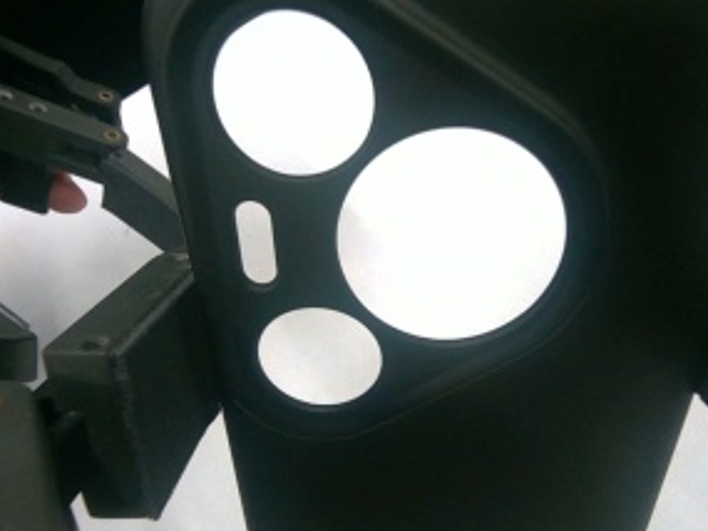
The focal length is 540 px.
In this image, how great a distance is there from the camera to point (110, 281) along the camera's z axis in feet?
1.070

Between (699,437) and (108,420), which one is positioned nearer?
(108,420)

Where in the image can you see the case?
(510, 130)

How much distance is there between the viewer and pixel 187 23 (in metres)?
0.069

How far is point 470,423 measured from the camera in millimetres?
85

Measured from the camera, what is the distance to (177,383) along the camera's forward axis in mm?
79

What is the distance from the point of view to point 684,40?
62 millimetres

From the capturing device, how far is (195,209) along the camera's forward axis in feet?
0.260

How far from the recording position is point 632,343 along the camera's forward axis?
0.255 feet

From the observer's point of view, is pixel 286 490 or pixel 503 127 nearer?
pixel 503 127

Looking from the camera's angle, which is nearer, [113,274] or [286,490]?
[286,490]

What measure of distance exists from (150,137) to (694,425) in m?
0.379

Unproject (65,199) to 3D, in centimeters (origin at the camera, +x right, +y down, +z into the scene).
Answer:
(-11.0, -2.5, 22.2)

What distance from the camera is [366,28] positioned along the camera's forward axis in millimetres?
68

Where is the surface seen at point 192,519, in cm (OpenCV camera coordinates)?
(-6.3, 10.1, 21.9)

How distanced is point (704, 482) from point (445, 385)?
5.38 inches

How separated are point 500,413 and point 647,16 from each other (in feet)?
0.194

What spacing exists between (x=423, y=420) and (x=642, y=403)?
3.5 centimetres
